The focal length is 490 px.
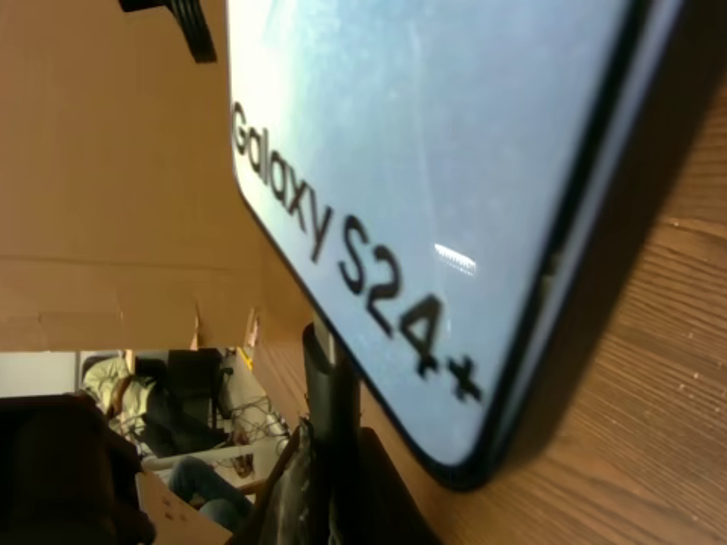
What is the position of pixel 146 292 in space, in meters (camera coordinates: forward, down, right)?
(0.819, 0.035, -0.368)

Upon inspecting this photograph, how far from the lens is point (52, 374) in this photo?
3.362 m

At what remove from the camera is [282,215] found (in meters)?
0.079

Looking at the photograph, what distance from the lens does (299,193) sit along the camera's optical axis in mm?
71

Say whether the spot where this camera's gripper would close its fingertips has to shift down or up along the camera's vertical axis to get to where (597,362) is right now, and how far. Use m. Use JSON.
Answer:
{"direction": "down", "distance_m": 0.026}

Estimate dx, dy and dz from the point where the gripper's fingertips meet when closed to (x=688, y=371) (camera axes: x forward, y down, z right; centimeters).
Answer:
(19.2, 2.3, 19.0)

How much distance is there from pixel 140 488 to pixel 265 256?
2.075 ft

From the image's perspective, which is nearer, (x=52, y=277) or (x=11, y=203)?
(x=11, y=203)

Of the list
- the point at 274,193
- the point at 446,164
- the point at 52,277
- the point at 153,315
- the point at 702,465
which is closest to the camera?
the point at 446,164

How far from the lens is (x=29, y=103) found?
67.9 cm

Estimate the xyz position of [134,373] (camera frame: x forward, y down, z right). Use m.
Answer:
(3.756, 0.783, -1.781)

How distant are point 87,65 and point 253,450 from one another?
9.812 feet

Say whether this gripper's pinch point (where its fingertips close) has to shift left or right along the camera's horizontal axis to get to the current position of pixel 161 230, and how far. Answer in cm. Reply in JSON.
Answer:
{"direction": "left", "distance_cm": 33.2}

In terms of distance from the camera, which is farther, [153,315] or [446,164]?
[153,315]

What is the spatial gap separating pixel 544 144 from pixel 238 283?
88.3cm

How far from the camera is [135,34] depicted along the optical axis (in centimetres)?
71.3

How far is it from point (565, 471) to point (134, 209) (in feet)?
2.322

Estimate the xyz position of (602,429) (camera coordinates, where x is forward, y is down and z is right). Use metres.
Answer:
(0.331, 0.105, 0.159)

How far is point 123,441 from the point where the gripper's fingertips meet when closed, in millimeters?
239

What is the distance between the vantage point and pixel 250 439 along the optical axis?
339.4 centimetres

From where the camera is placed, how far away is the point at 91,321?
797 mm

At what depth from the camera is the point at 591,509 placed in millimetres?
336

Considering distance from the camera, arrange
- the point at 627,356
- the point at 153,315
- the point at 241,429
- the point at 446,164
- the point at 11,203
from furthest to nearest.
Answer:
the point at 241,429
the point at 153,315
the point at 11,203
the point at 627,356
the point at 446,164

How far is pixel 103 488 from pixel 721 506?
32.2cm

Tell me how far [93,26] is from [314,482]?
82.2 cm

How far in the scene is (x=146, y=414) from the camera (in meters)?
3.637

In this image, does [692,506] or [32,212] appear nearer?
[692,506]
